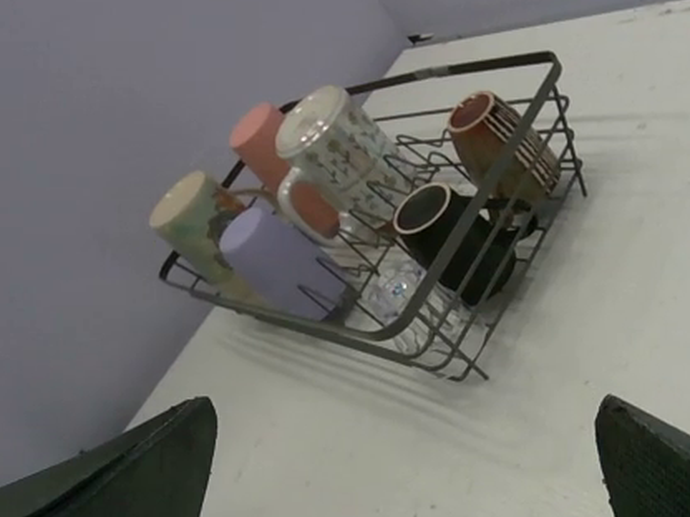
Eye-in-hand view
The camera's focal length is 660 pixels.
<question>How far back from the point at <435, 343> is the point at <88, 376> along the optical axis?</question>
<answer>33.7 centimeters</answer>
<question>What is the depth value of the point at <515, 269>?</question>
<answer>51.4 centimeters</answer>
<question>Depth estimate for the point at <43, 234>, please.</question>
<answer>77.0 centimeters</answer>
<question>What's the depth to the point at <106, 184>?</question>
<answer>79.5 centimeters</answer>
